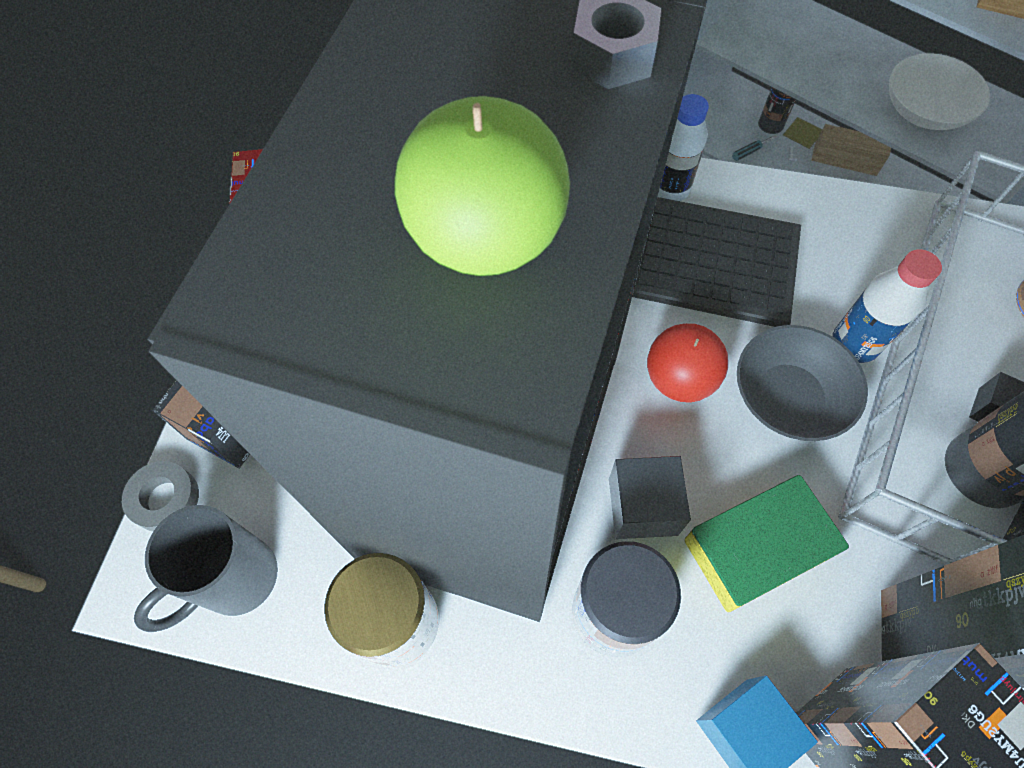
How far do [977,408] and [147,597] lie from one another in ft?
2.461

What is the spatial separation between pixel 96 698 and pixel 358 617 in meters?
1.211

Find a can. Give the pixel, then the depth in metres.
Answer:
[625,599], 0.527 metres

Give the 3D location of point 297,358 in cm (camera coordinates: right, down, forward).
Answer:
(-8.5, -1.0, 28.6)

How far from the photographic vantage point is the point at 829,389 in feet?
2.330

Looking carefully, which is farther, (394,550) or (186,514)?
(186,514)

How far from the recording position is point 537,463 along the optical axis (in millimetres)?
265

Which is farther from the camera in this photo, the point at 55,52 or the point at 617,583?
the point at 55,52

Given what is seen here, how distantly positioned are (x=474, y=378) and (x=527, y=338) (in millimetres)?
27

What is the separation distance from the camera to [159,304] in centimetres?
179.7

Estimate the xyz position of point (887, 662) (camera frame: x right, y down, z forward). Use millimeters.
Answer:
(277, 205, 533)

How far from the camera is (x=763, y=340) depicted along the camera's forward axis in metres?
0.712

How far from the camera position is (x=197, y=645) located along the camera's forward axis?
622 millimetres

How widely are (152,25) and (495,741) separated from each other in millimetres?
2255

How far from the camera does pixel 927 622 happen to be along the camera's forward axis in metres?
0.547

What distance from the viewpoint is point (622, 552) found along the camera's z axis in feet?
1.778

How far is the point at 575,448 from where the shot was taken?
476 mm

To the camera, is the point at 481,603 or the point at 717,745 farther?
the point at 481,603
